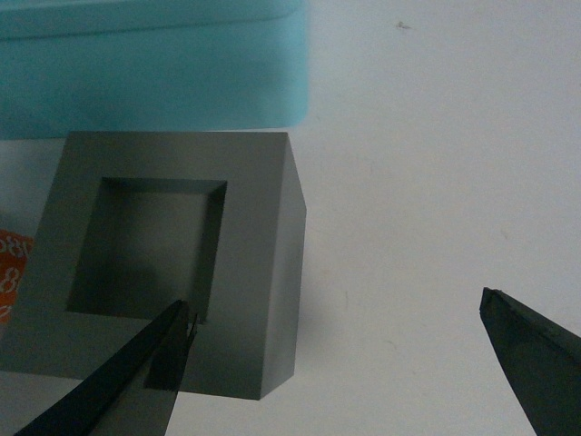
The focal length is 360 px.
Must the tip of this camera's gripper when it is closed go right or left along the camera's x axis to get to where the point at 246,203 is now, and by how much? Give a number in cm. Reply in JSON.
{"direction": "left", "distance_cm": 2.4}

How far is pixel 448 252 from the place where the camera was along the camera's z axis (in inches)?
7.72

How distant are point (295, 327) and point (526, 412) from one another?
114mm

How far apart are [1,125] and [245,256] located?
0.210 meters

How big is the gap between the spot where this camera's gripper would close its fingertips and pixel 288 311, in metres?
0.060

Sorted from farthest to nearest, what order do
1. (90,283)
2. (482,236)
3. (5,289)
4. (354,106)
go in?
(354,106)
(482,236)
(5,289)
(90,283)

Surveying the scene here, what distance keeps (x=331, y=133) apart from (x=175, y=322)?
16.9cm

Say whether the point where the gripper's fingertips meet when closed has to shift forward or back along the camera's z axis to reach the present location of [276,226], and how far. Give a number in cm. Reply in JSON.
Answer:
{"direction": "forward", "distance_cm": 2.3}

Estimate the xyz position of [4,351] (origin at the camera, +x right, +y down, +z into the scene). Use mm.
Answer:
(-95, 43, 119)

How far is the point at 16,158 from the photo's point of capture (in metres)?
0.250

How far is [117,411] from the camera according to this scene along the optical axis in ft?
0.218

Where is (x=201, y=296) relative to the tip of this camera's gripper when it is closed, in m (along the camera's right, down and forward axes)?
(-0.040, 0.004, 0.028)

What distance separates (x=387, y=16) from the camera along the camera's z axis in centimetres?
25.2

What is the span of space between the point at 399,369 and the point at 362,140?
0.132 m

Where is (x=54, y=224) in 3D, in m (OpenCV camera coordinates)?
(-0.087, 0.001, 0.132)

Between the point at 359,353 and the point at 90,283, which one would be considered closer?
the point at 90,283

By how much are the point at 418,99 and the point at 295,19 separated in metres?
0.115

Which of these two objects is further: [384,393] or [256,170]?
[384,393]

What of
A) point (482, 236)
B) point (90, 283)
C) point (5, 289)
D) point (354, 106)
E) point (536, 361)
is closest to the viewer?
point (536, 361)

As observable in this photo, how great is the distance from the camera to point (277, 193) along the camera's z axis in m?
0.128

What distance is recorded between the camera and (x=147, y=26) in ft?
0.480

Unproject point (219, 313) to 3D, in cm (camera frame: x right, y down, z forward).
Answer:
(-2.3, 2.9, 11.6)

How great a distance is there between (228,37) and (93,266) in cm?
10.7

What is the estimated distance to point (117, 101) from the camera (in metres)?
0.199

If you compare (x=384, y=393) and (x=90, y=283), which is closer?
(x=90, y=283)

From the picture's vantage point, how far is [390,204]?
209mm

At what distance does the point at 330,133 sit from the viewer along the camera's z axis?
22.8 centimetres
